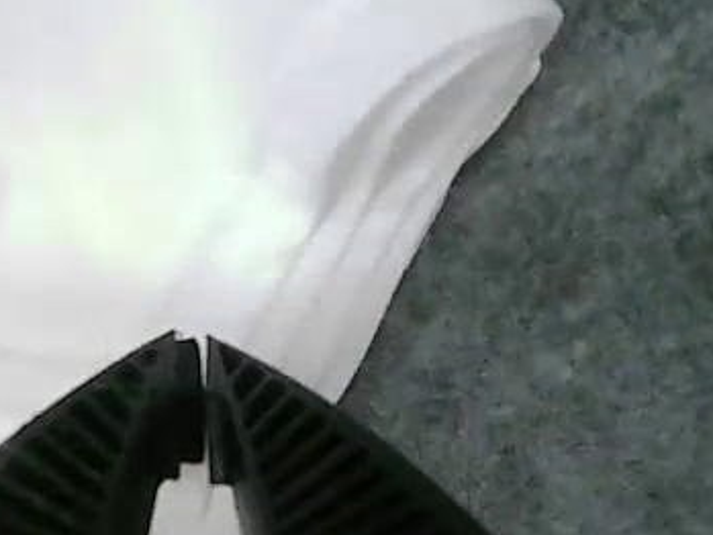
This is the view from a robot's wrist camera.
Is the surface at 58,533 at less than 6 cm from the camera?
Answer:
Nope
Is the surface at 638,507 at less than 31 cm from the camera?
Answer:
Yep
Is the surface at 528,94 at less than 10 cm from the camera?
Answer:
Nope
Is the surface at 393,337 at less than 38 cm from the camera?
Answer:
Yep
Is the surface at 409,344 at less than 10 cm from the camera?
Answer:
Nope
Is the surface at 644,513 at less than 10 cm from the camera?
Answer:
Nope
